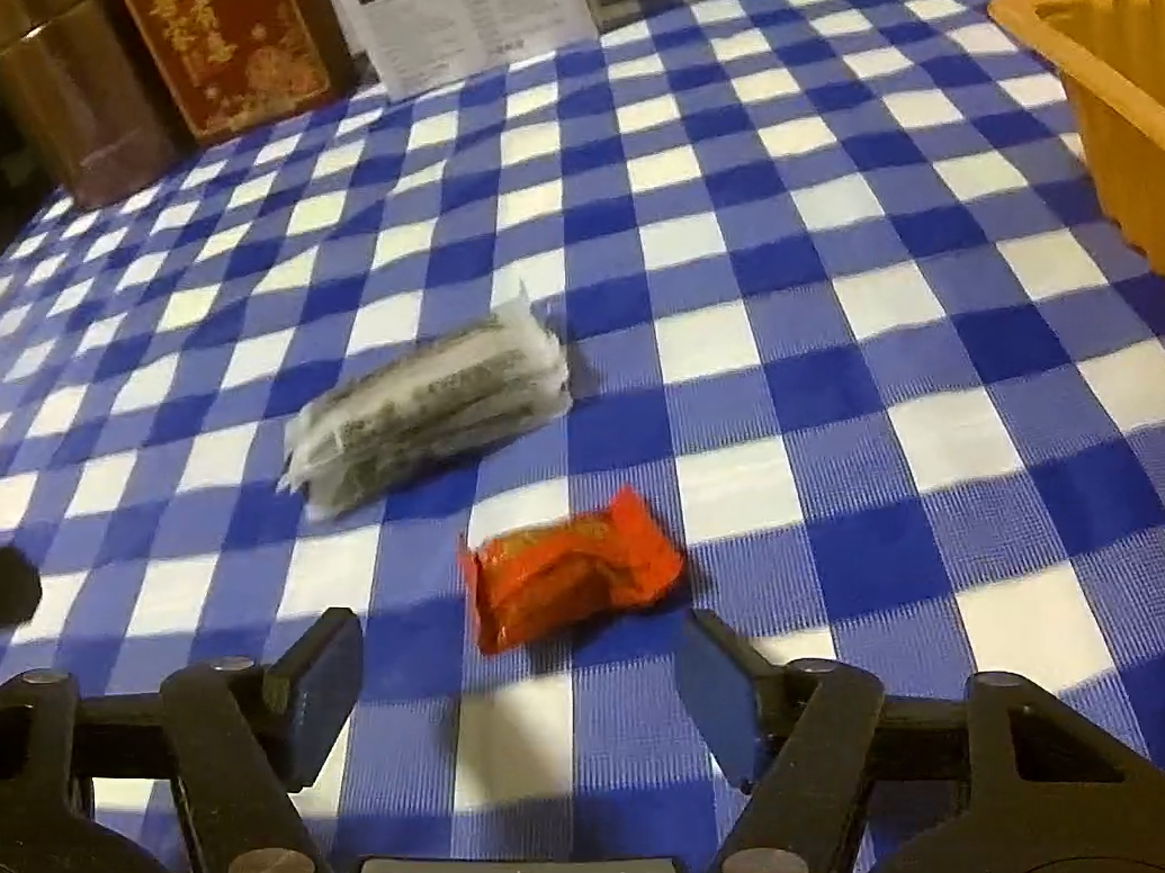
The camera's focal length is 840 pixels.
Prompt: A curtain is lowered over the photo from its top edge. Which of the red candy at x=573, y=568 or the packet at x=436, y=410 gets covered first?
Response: the packet

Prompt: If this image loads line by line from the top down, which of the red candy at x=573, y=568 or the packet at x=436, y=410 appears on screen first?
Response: the packet

